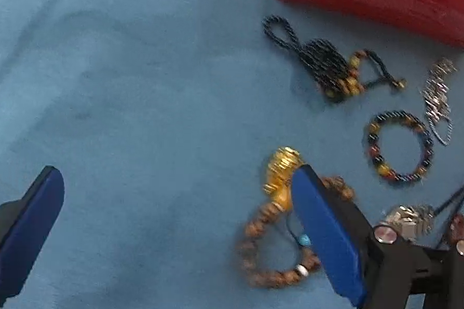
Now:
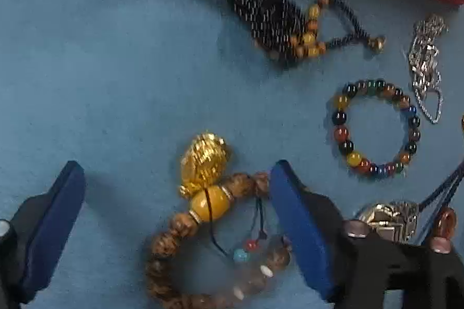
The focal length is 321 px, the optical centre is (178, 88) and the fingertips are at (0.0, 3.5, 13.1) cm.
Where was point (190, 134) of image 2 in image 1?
[273, 148]
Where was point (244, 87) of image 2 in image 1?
[308, 115]
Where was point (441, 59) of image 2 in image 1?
[450, 94]
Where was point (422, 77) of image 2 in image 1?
[434, 108]
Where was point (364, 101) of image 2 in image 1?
[391, 127]
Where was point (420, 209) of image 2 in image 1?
[435, 213]
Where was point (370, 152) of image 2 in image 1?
[395, 164]
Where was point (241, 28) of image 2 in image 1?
[306, 73]
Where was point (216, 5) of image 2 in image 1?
[289, 56]
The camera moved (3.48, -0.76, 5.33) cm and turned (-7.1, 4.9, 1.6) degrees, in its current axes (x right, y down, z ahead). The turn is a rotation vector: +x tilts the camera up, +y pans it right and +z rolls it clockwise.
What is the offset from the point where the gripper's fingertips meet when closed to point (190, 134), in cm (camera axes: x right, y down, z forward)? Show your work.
Same point in image 1: (273, 148)
Lens distortion: too large to triangulate
Estimated depth ≈ 12.9 cm
Right of the camera = (x − centre x) × depth / focal length = (190 − 178) × 12.9 / 321 = 0.5 cm
Down from the camera = (y − centre y) × depth / focal length = (134 − 88) × 12.9 / 321 = 1.8 cm
From the fingertips = (right, down, depth) − fingertips = (0.5, 1.8, 12.9) − (0.0, 3.5, 13.1) = (0.5, -1.7, -0.2) cm
Between the fingers? maybe
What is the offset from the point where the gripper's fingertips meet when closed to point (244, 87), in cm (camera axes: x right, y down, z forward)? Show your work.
Same point in image 1: (308, 115)
Lens distortion: too large to triangulate
Estimated depth ≈ 13.6 cm
Right of the camera = (x − centre x) × depth / focal length = (244 − 178) × 13.6 / 321 = 2.8 cm
Down from the camera = (y − centre y) × depth / focal length = (87 − 88) × 13.6 / 321 = 0.0 cm
From the fingertips = (right, down, depth) − fingertips = (2.8, 0.0, 13.6) − (0.0, 3.5, 13.1) = (2.8, -3.5, 0.5) cm
Between the fingers? no
